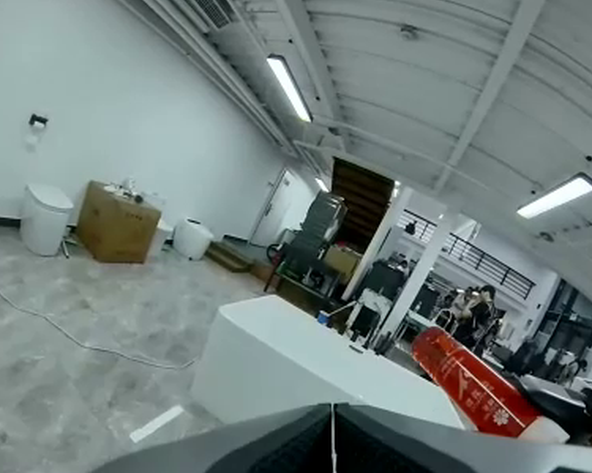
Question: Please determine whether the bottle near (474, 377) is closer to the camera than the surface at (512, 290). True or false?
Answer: True.

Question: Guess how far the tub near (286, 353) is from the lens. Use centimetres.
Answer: It's 96.5 cm away.

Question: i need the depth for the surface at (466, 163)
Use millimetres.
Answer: The depth is 2575 mm.

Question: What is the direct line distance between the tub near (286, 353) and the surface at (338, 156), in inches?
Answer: They're about 152.3 in apart.

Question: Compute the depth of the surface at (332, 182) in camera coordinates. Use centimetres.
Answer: Maybe 499.5 cm.

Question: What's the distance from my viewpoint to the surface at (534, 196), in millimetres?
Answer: Around 2107 mm.

